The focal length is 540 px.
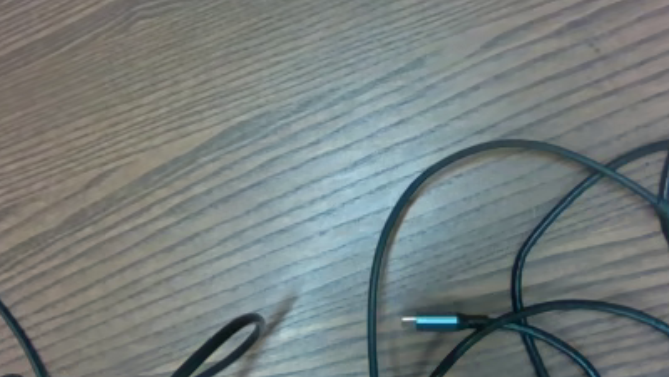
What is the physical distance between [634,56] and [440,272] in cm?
15.0

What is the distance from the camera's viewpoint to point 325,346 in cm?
28.9

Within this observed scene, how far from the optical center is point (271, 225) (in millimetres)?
301

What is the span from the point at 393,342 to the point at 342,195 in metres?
0.083

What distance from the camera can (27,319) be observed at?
31.3 centimetres

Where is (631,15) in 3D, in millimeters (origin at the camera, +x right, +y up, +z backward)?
(155, 90, -290)

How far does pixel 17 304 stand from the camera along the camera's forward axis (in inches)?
12.39

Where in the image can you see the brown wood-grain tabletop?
[288, 228]

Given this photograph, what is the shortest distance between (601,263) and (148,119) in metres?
0.261

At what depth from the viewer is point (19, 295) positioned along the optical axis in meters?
0.315

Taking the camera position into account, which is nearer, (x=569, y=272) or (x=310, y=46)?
(x=569, y=272)

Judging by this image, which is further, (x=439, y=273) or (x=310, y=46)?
(x=310, y=46)

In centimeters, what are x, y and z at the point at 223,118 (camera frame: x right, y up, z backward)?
(-6.4, 4.0, -31.3)

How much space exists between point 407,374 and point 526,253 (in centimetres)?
8.7

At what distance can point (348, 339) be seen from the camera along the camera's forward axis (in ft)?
0.944

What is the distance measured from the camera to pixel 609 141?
0.931 feet

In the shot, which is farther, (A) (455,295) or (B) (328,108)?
(B) (328,108)

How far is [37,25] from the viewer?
337 millimetres
